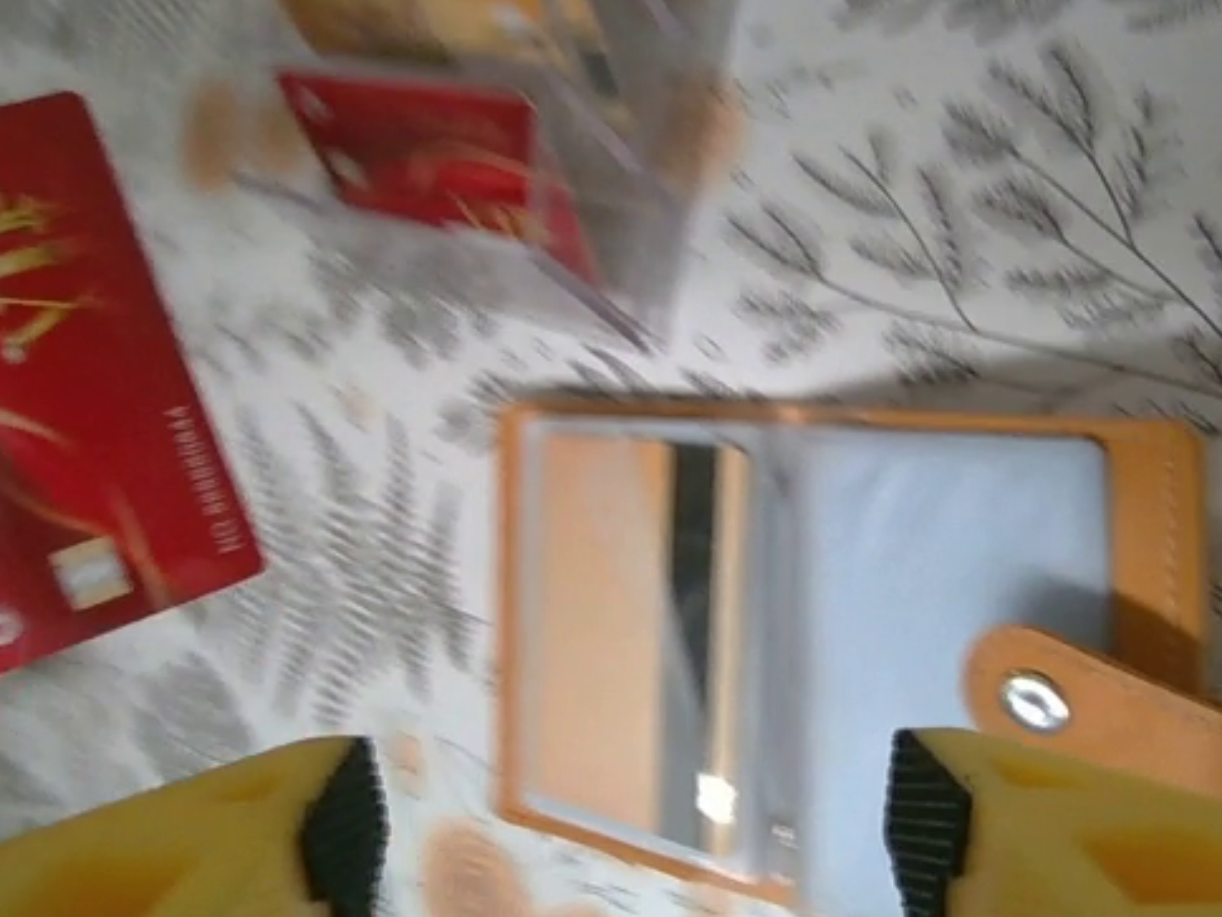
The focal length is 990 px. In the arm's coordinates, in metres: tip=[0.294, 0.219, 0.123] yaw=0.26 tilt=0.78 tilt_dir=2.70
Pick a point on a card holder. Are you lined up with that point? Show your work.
Card holder: pixel (872, 554)
Where the gripper would land if lowered vertically: (967, 617)
Error right in the image ≈ -0.018 m
Error up in the image ≈ 0.009 m
Image right, in the arm's axes = (cos(yaw), sin(yaw)) = (cos(0.26), sin(0.26)) = (0.966, 0.257)
Image up, in the arm's axes = (-sin(yaw), cos(yaw)) = (-0.257, 0.966)
Move = error right · image right + error up · image up = -0.018 · (0.966, 0.257) + 0.009 · (-0.257, 0.966) = (-0.020, 0.004) m
Goal = tip + move = (0.294, 0.219) + (-0.020, 0.004) = (0.274, 0.223) m
Length of the move = √((-0.020)² + 0.004²) = 0.02040 m
Lined up (within 0.02 m)? 0.02040 ≥ 0.02, so no
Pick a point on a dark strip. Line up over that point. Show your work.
Dark strip: pixel (690, 529)
Where the gripper would land if lowered vertically: (967, 617)
Error right in the image ≈ -0.058 m
Error up in the image ≈ 0.012 m
Image right, in the arm's axes = (cos(yaw), sin(yaw)) = (cos(0.26), sin(0.26)) = (0.966, 0.257)
Image up, in the arm's axes = (-sin(yaw), cos(yaw)) = (-0.257, 0.966)
Move = error right · image right + error up · image up = -0.058 · (0.966, 0.257) + 0.012 · (-0.257, 0.966) = (-0.059, -0.003) m
Goal = tip + move = (0.294, 0.219) + (-0.059, -0.003) = (0.235, 0.216) m
Length of the move = √((-0.059)² + (-0.003)²) = 0.059 m
Lined up before moving (within 0.02 m)? 0.059 ≥ 0.02, so no
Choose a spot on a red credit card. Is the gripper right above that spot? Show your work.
Red credit card: pixel (29, 375)
Where the gripper would land if lowered vertically: (967, 617)
Error right in the image ≈ -0.109 m
Error up in the image ≈ 0.043 m
Image right, in the arm's axes = (cos(yaw), sin(yaw)) = (cos(0.26), sin(0.26)) = (0.966, 0.257)
Image up, in the arm's axes = (-sin(yaw), cos(yaw)) = (-0.257, 0.966)
Move = error right · image right + error up · image up = -0.109 · (0.966, 0.257) + 0.043 · (-0.257, 0.966) = (-0.116, 0.014) m
Goal = tip + move = (0.294, 0.219) + (-0.116, 0.014) = (0.178, 0.233) m
Length of the move = √((-0.116)² + 0.014²) = 0.117 m
Lined up (within 0.02 m)? 0.117 ≥ 0.02, so no
